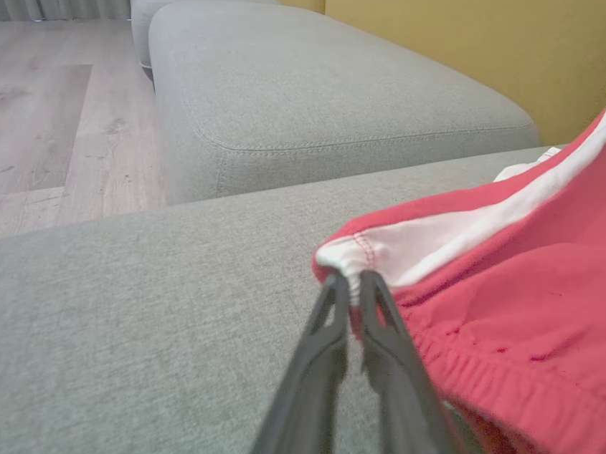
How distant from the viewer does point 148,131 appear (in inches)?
49.42

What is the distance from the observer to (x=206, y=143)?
42.9 centimetres

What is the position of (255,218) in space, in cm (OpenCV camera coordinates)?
(-2.8, -0.5, 22.1)

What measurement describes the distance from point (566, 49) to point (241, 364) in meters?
0.70

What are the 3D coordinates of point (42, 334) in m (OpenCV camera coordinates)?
(-0.105, 0.044, 0.150)

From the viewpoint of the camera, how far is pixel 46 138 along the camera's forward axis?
1.18 meters

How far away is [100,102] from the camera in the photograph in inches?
56.65

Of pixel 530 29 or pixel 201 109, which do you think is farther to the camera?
pixel 530 29

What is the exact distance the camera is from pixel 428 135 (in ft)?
1.53

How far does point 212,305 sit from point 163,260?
4.5cm

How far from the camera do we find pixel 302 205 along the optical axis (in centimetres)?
23.3

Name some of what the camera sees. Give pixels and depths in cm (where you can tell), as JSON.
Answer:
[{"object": "shorts", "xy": [576, 289]}, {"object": "yellow backrest", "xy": [504, 46], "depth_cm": 64.4}]

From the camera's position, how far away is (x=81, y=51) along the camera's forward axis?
2.03 meters

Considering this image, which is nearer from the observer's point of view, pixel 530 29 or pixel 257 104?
pixel 257 104

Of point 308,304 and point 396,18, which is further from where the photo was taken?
point 396,18

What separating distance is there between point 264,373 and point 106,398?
0.179 ft

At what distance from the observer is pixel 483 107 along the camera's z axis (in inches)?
20.88

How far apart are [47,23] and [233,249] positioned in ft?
10.65
